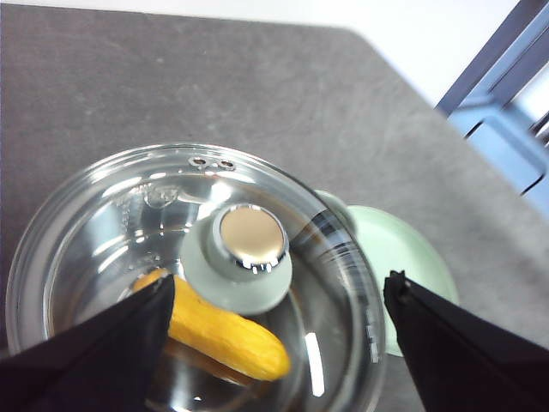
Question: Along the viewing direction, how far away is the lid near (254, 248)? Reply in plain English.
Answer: In this image, the depth of the lid near (254, 248) is roughly 21.8cm.

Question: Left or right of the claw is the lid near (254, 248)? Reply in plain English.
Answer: From the hand's current position, the lid near (254, 248) is to the left.

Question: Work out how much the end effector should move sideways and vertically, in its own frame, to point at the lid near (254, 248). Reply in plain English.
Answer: To line the gripper up with the lid near (254, 248) in its own frame, it should move 1.5cm to the left and 2.7cm down.

